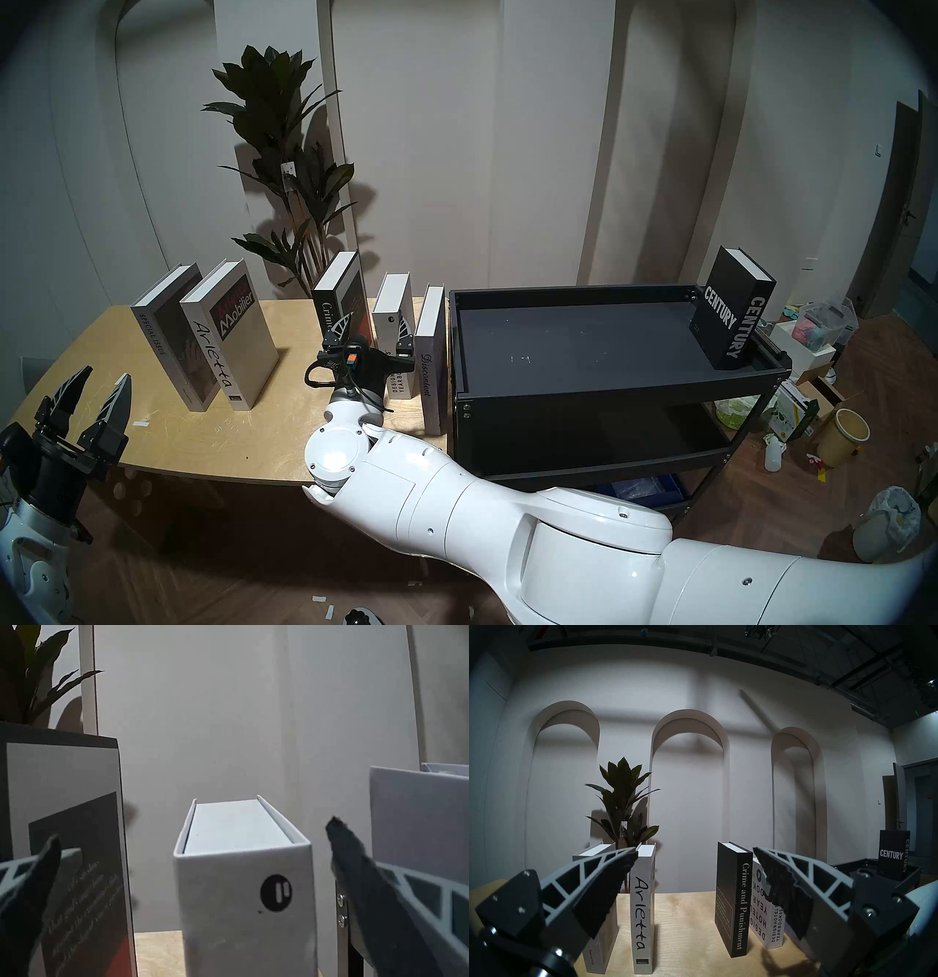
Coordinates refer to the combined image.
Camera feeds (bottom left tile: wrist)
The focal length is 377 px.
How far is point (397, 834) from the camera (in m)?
0.157
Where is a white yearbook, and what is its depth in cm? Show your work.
Position in the image: (244, 929)
Edge pixels: (185, 971), (317, 964)
Span in pixels = sqrt((317 - 185)**2 + (971 - 964)**2) = 132 px
True span ~ 4.5 cm
Depth = focal length * true span / span in pixels = 377 * 4.5 / 132 = 12.9 cm
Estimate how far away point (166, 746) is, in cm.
160.4
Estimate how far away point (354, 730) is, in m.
1.421
